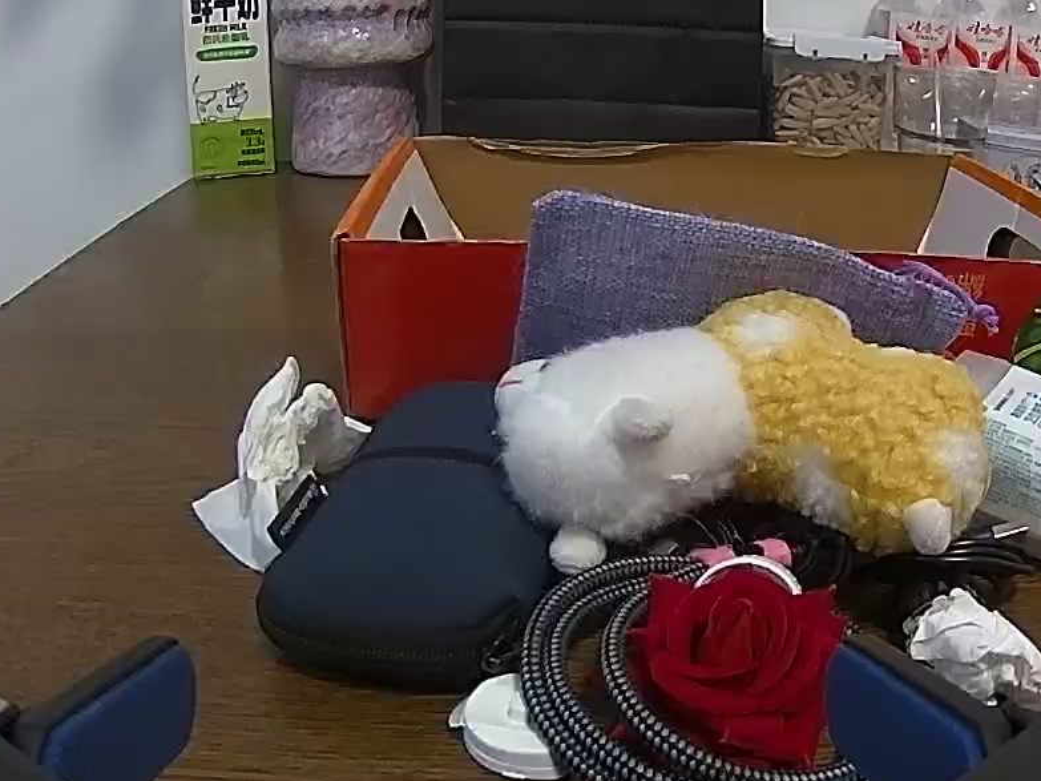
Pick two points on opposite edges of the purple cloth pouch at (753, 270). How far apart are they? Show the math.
Physical size: about 12.7 cm
Edges: (524, 276), (926, 267)
Apparent size = sqrt((926 - 524)^2 + (276 - 267)^2) = 402 px
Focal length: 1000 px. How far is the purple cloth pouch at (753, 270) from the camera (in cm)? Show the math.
Depth = focal length * physical size / apparent size = 1000 * 12.7 / 402 = 31.6 cm
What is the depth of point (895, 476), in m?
0.24
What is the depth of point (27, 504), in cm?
31.9
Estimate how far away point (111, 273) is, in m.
0.57
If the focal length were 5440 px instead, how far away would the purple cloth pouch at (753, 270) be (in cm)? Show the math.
Depth = focal length * physical size / apparent size = 5440 * 12.7 / 402 = 171.9 cm
